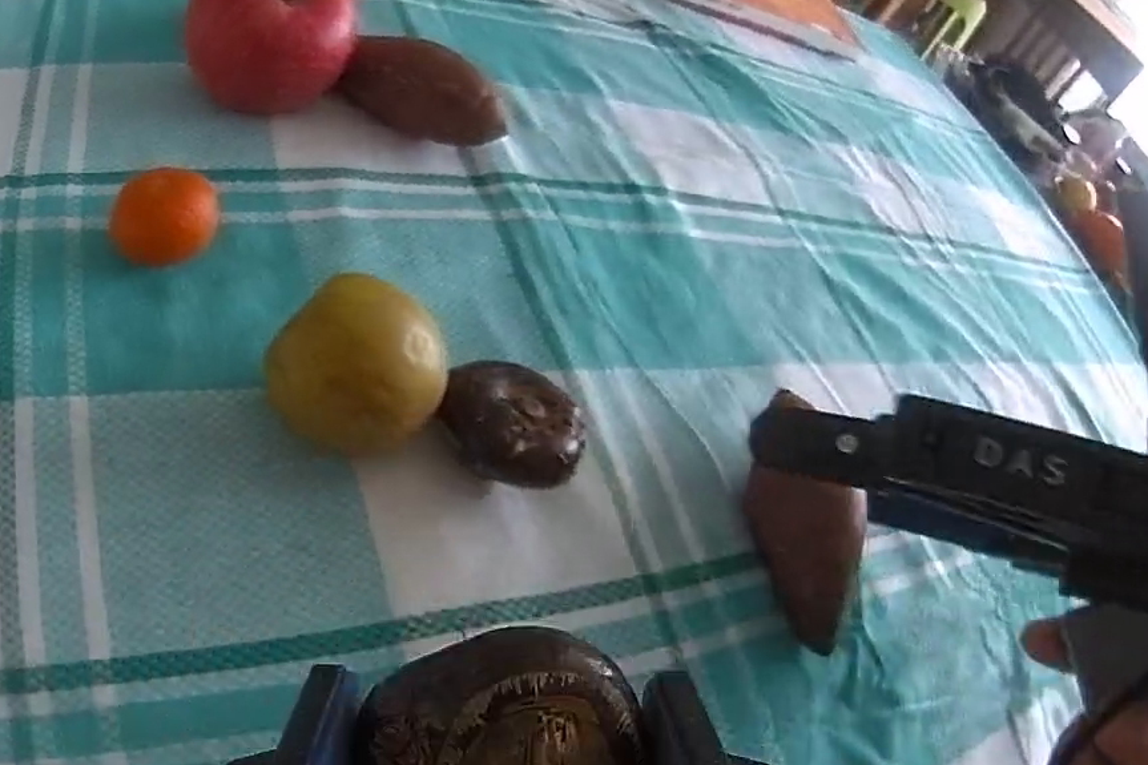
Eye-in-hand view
estimated width of the yellow round fruit at (354, 370):
4.3 cm
the dark wrinkled fruit at (502, 753) distance from lens:
10.4 cm
true distance the red apple at (273, 15) to the yellow round fruit at (354, 370):
15.3 cm
estimated depth of the yellow round fruit at (354, 370):
19.9 cm
